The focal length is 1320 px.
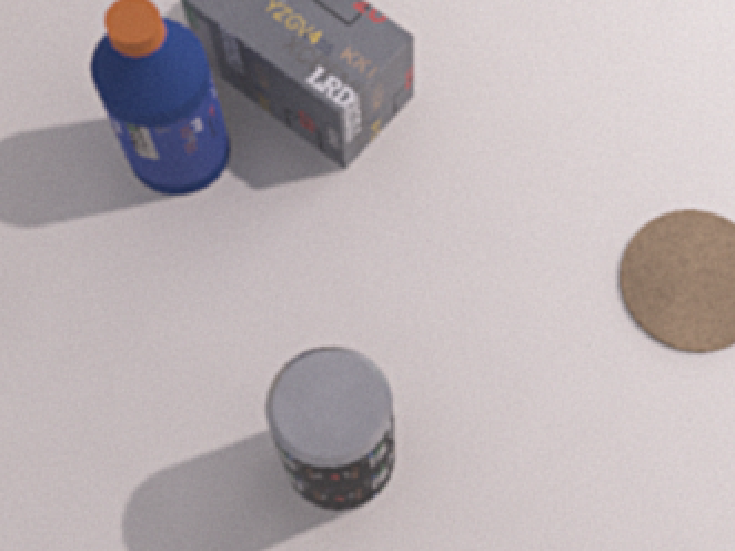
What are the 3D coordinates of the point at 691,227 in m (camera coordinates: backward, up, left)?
(-0.862, 0.032, -0.214)

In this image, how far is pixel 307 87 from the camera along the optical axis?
0.823 meters

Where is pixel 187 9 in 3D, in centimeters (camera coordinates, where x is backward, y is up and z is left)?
(-85.7, 16.5, 10.9)

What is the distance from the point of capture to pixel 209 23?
0.849 m

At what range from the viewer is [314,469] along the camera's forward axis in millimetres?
706

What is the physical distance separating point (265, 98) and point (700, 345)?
325 mm

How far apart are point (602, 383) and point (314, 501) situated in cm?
19.5

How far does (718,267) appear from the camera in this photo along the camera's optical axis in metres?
0.851

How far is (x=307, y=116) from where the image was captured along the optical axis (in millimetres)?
858

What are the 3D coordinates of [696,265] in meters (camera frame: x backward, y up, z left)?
(-0.852, 0.007, -0.215)

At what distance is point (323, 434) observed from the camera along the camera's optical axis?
2.289 feet

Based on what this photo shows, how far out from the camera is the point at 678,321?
838mm

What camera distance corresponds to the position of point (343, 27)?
2.749 ft

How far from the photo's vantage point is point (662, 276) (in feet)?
2.789
